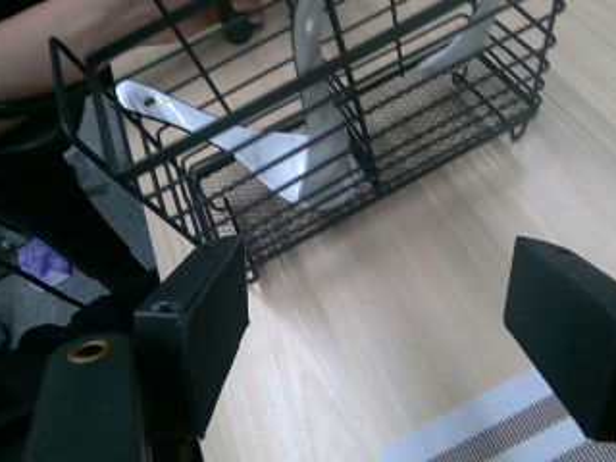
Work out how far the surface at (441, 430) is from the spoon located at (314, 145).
Approx. 5.9 inches

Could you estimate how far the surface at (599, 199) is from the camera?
Approx. 8.9 inches

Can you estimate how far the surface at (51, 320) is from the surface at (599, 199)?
Approx. 50.9 inches

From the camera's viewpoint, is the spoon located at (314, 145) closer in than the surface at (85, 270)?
Yes

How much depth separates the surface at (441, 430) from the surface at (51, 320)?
Approx. 38.0 inches

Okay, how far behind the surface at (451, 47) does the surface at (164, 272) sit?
Approx. 2.7 inches

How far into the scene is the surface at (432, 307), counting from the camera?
Approx. 9.0 inches

